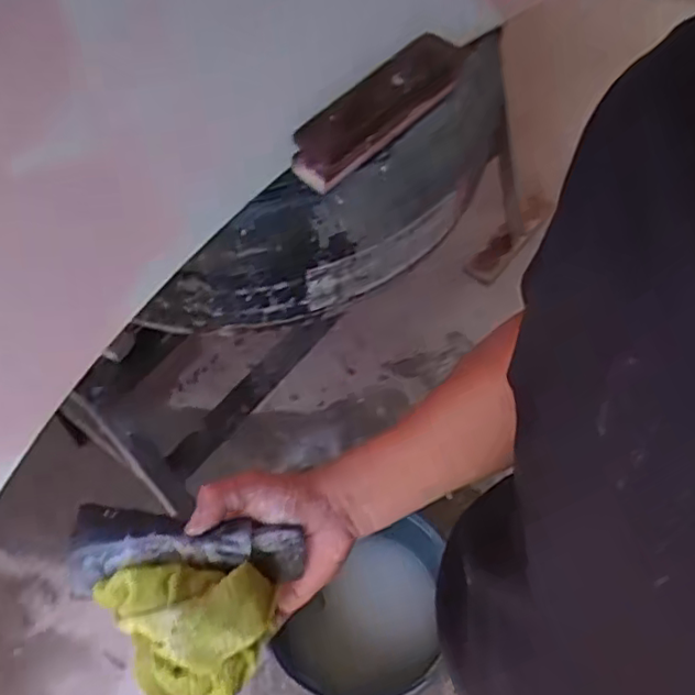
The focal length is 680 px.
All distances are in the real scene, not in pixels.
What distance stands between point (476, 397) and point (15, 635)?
122.8 centimetres

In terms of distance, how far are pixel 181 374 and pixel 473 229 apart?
0.804 m

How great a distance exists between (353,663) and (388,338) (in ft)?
2.713

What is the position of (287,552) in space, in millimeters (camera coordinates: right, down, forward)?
(-41, 141, 464)

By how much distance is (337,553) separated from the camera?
1.594 feet

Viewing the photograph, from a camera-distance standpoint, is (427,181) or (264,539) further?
(427,181)

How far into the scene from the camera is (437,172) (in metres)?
0.838

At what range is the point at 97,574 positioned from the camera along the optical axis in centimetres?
43.7

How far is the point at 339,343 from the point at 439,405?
1.086 meters

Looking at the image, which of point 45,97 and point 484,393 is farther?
point 45,97

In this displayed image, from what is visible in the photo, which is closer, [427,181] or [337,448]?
[427,181]

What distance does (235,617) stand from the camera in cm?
41.3

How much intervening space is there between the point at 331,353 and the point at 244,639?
1182mm

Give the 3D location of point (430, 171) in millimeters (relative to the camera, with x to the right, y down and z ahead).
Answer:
(102, -217, 830)

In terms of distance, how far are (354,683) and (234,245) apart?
0.656 metres

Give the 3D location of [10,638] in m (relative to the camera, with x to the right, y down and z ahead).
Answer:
(-0.660, 0.569, 1.325)

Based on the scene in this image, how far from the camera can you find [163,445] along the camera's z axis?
5.216 feet

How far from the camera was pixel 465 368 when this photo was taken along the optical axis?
0.496 metres

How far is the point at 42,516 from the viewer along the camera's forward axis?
157.5cm

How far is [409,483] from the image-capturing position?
0.494m

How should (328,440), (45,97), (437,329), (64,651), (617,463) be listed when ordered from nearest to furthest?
(617,463) < (45,97) < (64,651) < (328,440) < (437,329)

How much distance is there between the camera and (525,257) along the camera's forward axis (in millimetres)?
1800

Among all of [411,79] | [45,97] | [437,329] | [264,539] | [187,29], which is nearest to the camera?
[264,539]
